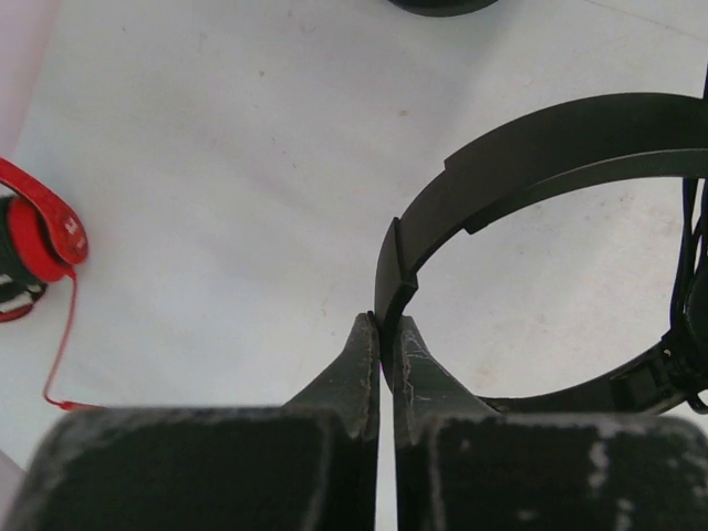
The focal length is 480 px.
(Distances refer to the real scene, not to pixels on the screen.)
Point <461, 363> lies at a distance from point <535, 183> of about 300 millimetres.
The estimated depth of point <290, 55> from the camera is 410 millimetres.
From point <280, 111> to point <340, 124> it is 58 millimetres.
